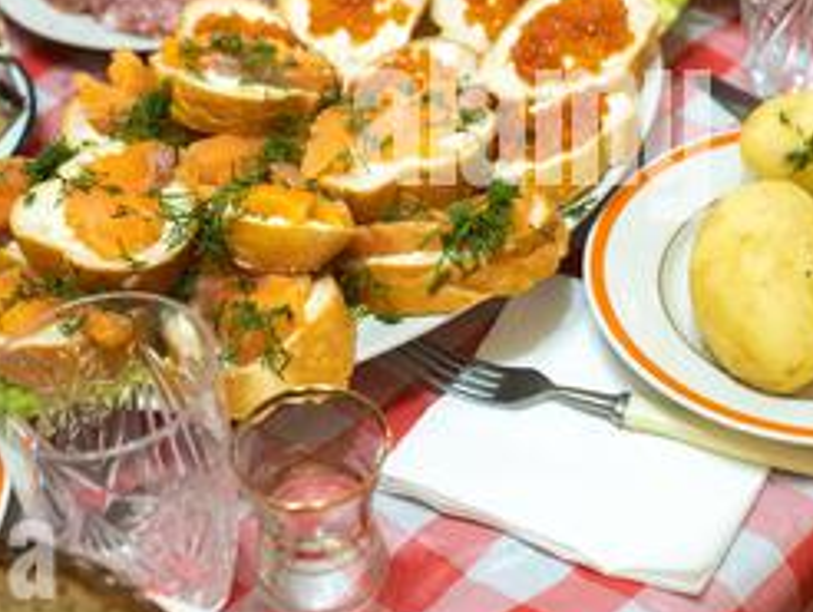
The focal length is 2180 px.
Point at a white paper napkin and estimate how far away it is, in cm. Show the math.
Position in the image: (576, 461)
Endpoints: (441, 398), (728, 547)
Apparent size = sqrt((728 - 441)^2 + (547 - 398)^2) = 323 px
Physical size ≈ 12.2 cm
Distance from the camera = focal length * physical size / apparent size = 2180 * 12.2 / 323 = 82.3 cm
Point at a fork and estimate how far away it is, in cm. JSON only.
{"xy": [629, 415], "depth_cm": 83.4}
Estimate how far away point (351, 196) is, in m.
0.87
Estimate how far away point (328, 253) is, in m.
0.84
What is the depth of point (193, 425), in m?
0.78
